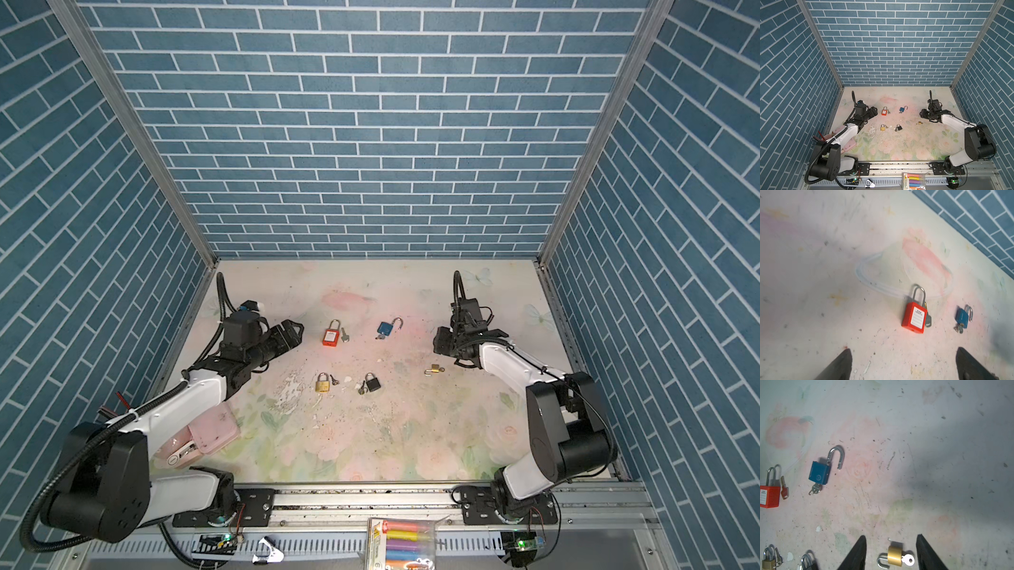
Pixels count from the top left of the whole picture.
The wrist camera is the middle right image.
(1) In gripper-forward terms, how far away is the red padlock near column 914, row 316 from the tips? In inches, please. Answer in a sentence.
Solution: Along the tool axis, the red padlock near column 914, row 316 sits beyond the tool tip by 4.4 inches.
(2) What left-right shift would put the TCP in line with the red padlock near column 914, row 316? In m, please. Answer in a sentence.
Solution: The left/right gap between the gripper fingers and the red padlock near column 914, row 316 measures 0.024 metres right.
